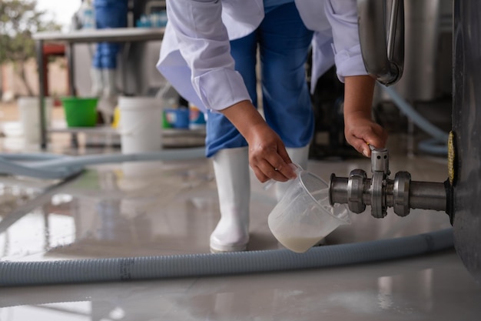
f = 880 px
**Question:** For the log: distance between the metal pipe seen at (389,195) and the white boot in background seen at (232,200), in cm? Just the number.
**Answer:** 56.8

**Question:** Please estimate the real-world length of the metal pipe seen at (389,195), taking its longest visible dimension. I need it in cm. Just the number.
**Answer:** 27.8

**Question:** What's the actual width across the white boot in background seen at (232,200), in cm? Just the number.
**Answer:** 8.8

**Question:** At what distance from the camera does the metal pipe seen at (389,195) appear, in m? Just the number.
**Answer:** 2.111

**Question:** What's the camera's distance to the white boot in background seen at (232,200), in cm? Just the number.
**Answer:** 253.1

